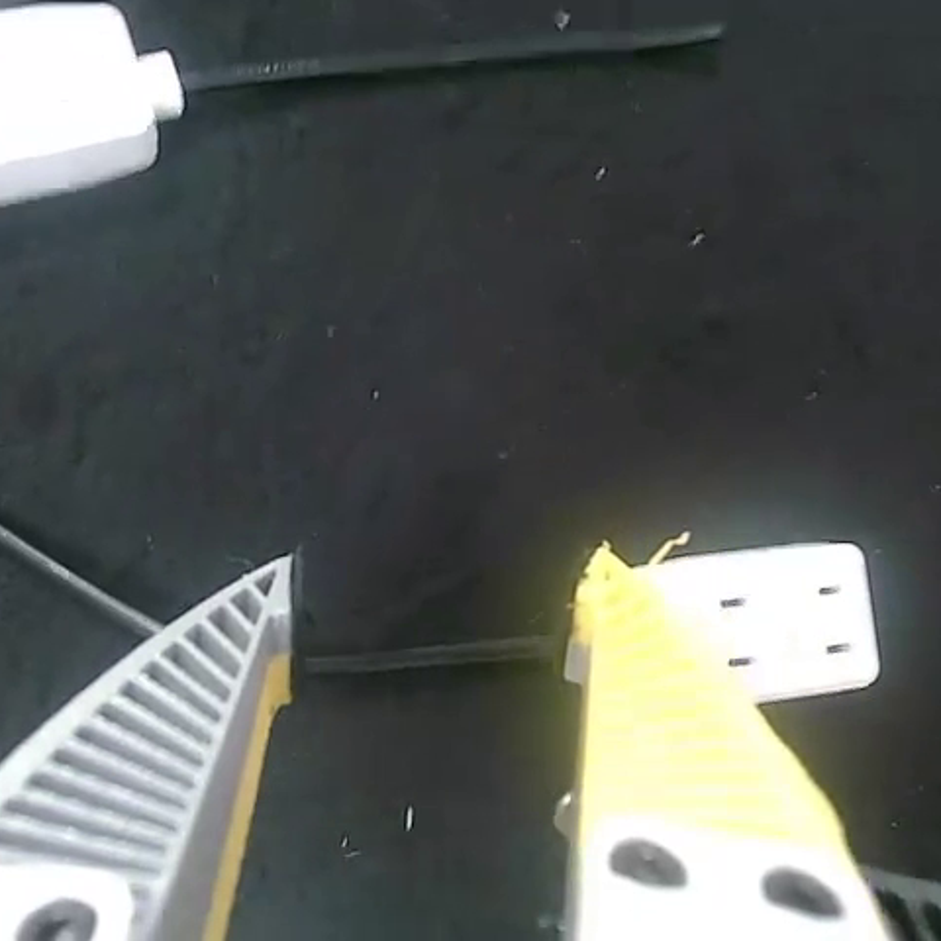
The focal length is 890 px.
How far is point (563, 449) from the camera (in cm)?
20.3
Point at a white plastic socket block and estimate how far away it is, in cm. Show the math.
Location: (787, 608)
Edges: (754, 549), (772, 699)
Apparent span = sqrt((772 - 754)^2 + (699 - 549)^2) = 151 px
Physical span: about 3.0 cm
Depth = focal length * physical span / apparent span = 890 * 3.0 / 151 = 17.7 cm
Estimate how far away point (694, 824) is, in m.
0.077
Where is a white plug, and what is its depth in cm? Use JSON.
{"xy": [24, 102], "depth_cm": 18.0}
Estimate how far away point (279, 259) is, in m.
0.201
